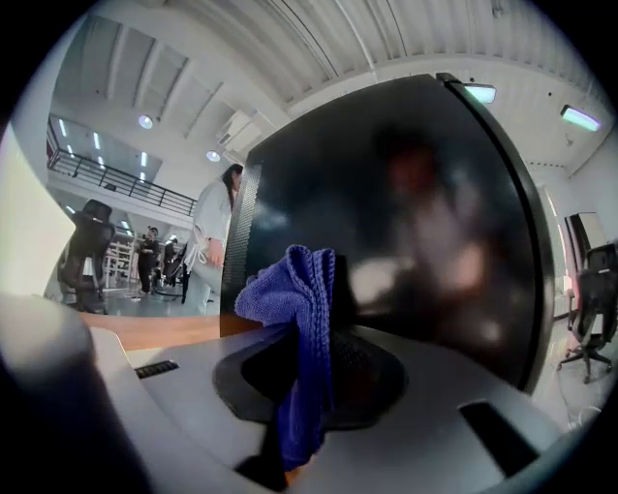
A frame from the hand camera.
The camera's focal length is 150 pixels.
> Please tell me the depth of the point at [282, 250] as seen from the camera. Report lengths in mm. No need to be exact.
146 millimetres.
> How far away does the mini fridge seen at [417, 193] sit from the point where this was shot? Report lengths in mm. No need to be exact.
86 millimetres.
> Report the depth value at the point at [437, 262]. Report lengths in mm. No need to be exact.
72 millimetres.
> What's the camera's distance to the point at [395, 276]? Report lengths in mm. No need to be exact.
85 millimetres.
